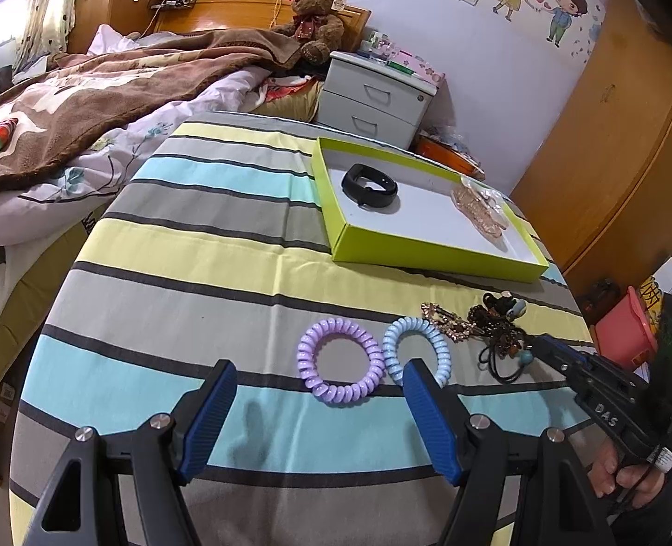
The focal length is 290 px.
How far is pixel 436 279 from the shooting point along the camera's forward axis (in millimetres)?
236

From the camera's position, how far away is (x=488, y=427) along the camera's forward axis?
0.227 feet

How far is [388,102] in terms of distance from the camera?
896 mm

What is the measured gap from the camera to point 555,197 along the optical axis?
2.759ft

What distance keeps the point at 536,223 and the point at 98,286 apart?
4.181 feet

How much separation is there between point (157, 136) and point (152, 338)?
43.3 centimetres

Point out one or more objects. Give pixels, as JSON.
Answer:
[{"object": "purple coil tie", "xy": [341, 361]}]

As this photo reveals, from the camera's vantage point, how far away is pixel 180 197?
0.206 metres

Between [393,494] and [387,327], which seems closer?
[393,494]

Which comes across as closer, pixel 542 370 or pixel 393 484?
pixel 393 484

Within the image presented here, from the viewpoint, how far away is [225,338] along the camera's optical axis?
5.77 inches

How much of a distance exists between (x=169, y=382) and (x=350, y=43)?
1458mm

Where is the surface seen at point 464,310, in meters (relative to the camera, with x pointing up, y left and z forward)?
(-0.030, -0.110, 0.224)

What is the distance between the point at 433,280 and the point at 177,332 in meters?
0.198

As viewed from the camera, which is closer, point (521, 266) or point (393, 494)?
point (393, 494)

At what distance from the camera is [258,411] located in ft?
0.415

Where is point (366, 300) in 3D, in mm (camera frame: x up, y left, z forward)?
(-19, -21, 196)

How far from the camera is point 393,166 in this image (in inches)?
12.57
